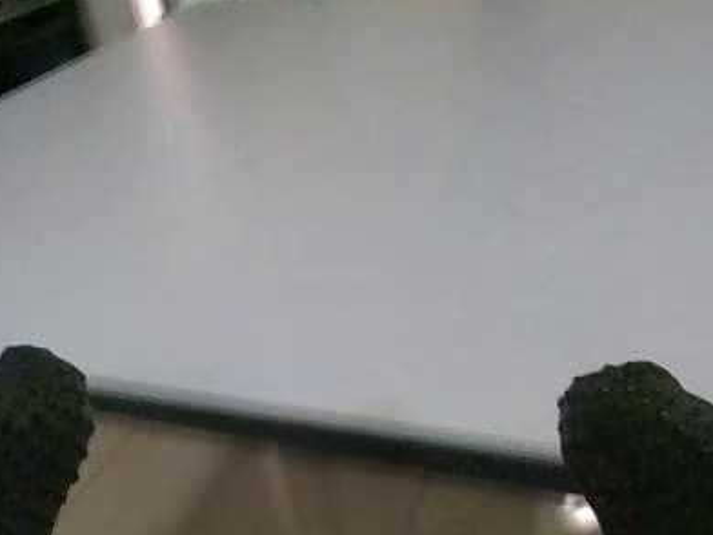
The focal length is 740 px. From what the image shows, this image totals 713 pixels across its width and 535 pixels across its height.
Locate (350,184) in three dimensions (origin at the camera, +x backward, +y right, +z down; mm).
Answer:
(-377, -4, -41)

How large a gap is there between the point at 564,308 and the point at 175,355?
0.453 ft

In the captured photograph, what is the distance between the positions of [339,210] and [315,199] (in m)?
0.021

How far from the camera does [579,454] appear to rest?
10.1 centimetres

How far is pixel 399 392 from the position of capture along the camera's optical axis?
23.3 cm

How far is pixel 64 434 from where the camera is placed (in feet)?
0.287

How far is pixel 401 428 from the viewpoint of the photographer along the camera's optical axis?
0.217 m

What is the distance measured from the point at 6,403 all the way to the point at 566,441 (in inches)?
2.91

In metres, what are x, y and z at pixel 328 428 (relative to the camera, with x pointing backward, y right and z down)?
(-0.222, -0.009, 0.049)

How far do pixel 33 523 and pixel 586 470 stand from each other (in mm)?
70

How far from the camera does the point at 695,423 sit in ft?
0.268

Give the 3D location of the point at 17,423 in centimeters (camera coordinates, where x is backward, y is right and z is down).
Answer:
(-7.4, -3.6, 1.6)

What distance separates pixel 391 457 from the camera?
0.215 metres

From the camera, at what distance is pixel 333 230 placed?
334mm

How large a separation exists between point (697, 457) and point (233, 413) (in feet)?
0.574

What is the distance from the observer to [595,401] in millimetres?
97

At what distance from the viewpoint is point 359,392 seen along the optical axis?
23.5cm
